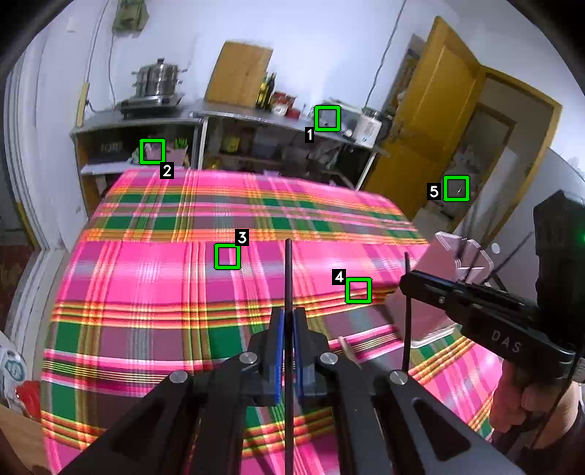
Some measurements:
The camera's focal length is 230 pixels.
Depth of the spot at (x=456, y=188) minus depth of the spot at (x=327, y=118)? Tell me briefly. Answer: 1682 mm behind.
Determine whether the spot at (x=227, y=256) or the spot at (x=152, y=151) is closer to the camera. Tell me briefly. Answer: Closer: the spot at (x=227, y=256)
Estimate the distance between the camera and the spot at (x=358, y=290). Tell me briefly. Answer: Roughly 326 mm from the viewpoint.
